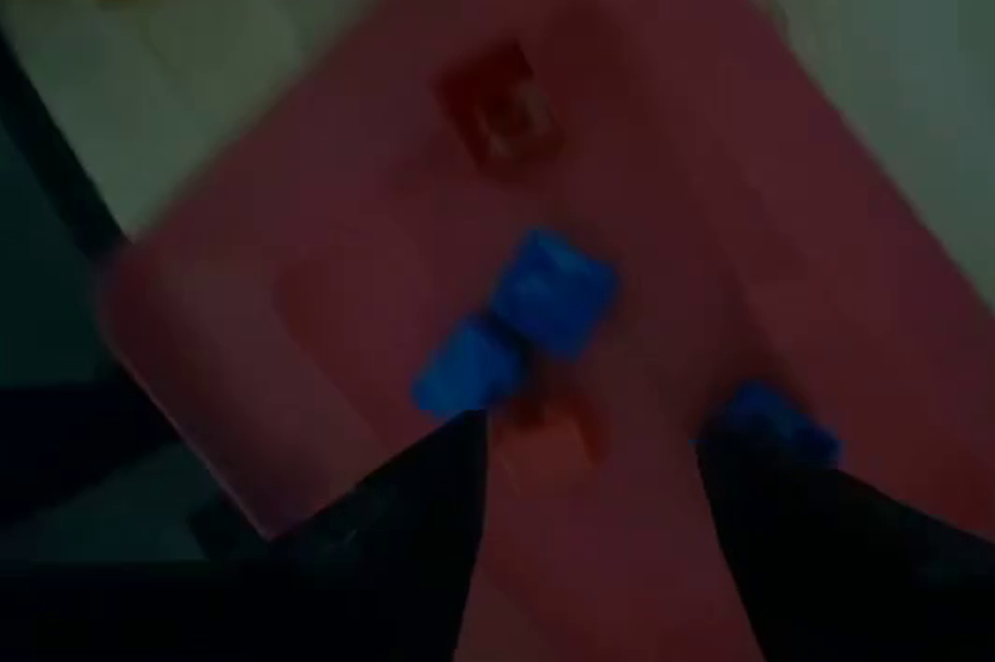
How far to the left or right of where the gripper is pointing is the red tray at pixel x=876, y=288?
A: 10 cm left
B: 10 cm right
B
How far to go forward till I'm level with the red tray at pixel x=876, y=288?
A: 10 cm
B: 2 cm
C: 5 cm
A
